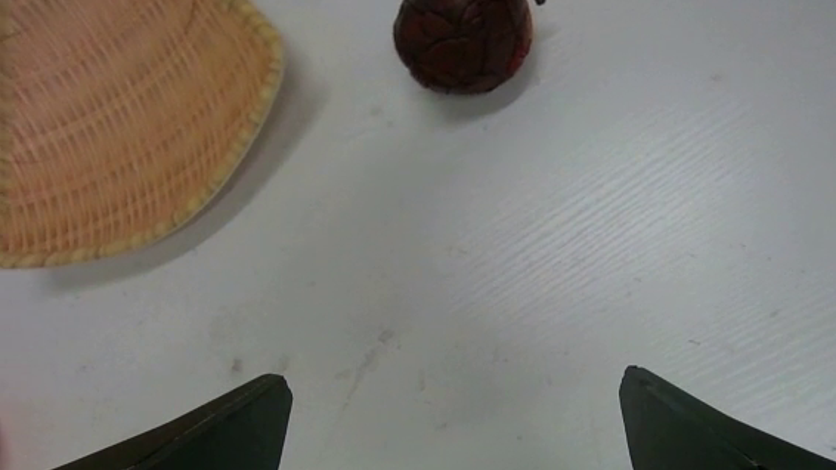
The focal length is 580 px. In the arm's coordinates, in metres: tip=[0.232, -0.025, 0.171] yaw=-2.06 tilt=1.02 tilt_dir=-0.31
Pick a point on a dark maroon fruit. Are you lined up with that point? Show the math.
Dark maroon fruit: pixel (464, 16)
Where the gripper would land if lowered straight down: (549, 384)
Offset right in the image ≈ -0.024 m
Offset up in the image ≈ 0.168 m
Image right, in the arm's axes = (cos(yaw), sin(yaw)) = (cos(-2.06), sin(-2.06)) = (-0.470, -0.883)
Image up, in the arm's axes = (-sin(yaw), cos(yaw)) = (0.883, -0.470)
Move = offset right × image right + offset up × image up = -0.024 × (-0.470, -0.883) + 0.168 × (0.883, -0.470) = (0.160, -0.058) m
New position = tip + move = (0.232, -0.025) + (0.160, -0.058) = (0.392, -0.083) m
Length of the move = √(0.160² + (-0.058)²) = 0.170 m
Lined up (within 0.02 m)? 0.170 ≥ 0.02, so no
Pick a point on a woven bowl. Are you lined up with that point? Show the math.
Woven bowl: pixel (139, 67)
Where the gripper would land if lowered straight down: (549, 384)
Offset right in the image ≈ -0.256 m
Offset up in the image ≈ 0.206 m
Image right, in the arm's axes = (cos(yaw), sin(yaw)) = (cos(-2.06), sin(-2.06)) = (-0.470, -0.883)
Image up, in the arm's axes = (-sin(yaw), cos(yaw)) = (0.883, -0.470)
Move = offset right × image right + offset up × image up = -0.256 × (-0.470, -0.883) + 0.206 × (0.883, -0.470) = (0.302, 0.129) m
New position = tip + move = (0.232, -0.025) + (0.302, 0.129) = (0.534, 0.104) m
Length of the move = √(0.302² + 0.129²) = 0.328 m
Lined up (within 0.02 m)? 0.328 ≥ 0.02, so no
